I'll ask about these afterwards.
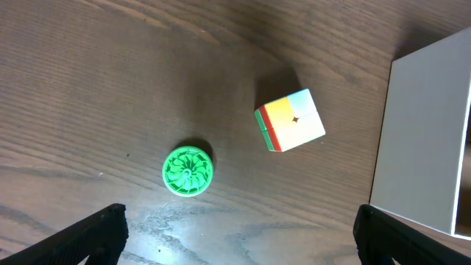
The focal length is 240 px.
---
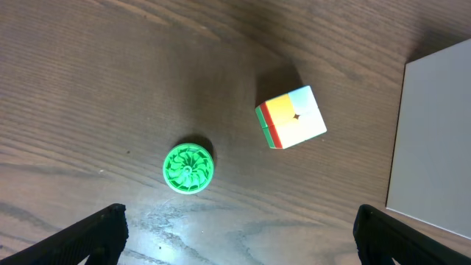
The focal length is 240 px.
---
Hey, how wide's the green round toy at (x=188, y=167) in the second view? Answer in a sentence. That'd be about 5.2 centimetres.
